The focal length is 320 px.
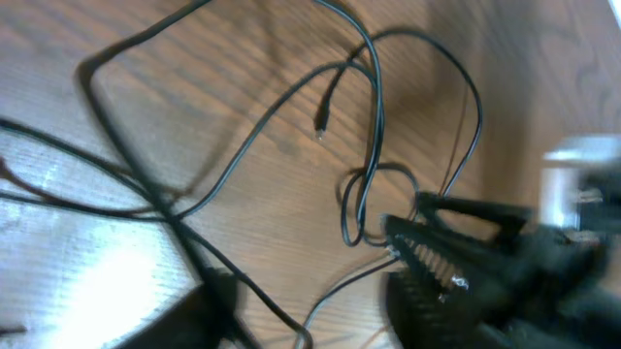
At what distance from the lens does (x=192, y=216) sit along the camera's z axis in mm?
249

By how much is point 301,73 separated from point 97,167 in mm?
160

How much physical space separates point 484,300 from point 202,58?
22.5cm

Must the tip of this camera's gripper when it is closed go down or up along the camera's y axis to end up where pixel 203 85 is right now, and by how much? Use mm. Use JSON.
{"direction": "up", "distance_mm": 96}

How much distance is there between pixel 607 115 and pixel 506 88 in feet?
0.943

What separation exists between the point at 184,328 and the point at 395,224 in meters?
0.169

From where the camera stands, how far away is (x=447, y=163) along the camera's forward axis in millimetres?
368

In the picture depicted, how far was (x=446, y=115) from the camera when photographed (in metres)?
0.341

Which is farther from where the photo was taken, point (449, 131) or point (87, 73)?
point (449, 131)

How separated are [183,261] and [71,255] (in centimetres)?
7.6

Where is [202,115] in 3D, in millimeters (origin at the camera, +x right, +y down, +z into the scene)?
(-80, -43, 227)

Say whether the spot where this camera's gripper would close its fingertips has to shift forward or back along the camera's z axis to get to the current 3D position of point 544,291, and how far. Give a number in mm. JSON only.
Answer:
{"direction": "forward", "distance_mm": 65}

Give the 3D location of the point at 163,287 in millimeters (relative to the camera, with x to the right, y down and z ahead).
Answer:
(-123, 93, 258)

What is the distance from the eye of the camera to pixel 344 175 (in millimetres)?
304

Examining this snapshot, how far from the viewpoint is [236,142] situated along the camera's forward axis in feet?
0.805

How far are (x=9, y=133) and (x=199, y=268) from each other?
6.15 inches

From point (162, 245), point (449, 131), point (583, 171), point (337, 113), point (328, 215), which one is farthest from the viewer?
point (449, 131)

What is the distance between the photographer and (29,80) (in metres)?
0.178

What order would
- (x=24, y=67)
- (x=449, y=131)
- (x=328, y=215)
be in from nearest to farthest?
1. (x=24, y=67)
2. (x=328, y=215)
3. (x=449, y=131)

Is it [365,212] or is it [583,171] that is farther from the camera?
[365,212]

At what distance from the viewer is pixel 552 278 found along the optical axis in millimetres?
164

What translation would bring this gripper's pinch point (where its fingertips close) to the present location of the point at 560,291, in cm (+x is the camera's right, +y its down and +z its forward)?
(12.9, 2.7, 6.7)

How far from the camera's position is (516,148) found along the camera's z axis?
423 millimetres

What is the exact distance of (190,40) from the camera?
0.208 metres

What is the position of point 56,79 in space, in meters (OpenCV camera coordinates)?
(-0.151, -0.056, 0.184)

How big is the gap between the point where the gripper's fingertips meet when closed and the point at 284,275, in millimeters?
228

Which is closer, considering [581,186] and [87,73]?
[581,186]
